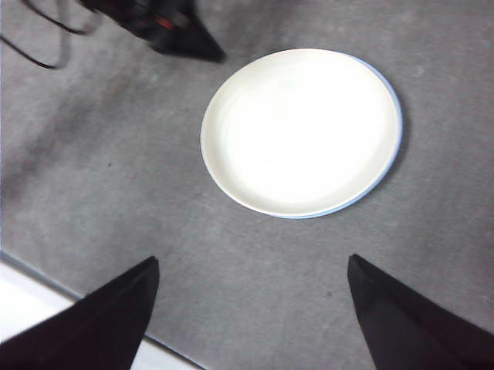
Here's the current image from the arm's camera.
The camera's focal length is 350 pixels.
Q1. camera to the white plate distance pls
Options: 26 cm | 39 cm | 17 cm
A1. 39 cm

Q2. Looking at the white plate, how wide is it?
Options: 10 cm | 14 cm | 6 cm | 22 cm
A2. 22 cm

